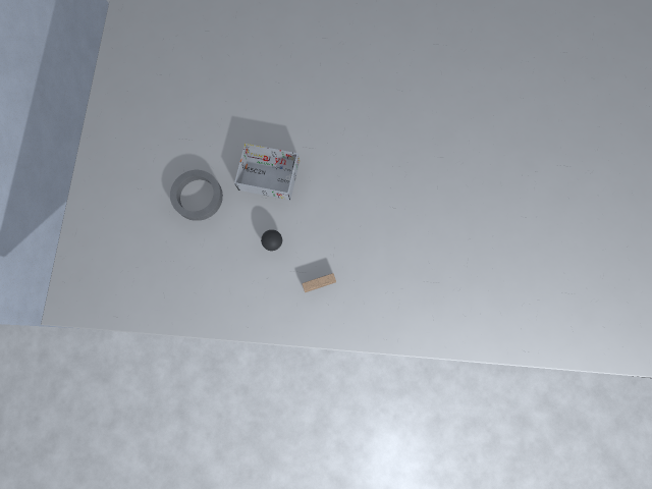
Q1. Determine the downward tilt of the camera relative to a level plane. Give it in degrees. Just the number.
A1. 78

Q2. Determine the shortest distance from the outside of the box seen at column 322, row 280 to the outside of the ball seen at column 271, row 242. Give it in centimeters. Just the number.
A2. 8

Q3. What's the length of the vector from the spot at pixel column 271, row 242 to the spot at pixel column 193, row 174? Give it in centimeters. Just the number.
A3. 23

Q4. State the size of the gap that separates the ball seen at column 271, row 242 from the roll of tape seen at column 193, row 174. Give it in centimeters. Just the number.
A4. 11

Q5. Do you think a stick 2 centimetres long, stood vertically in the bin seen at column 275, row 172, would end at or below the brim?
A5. Yes.

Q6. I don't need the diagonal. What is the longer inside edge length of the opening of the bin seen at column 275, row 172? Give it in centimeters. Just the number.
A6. 11

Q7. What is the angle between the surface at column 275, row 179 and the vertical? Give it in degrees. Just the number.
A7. 90

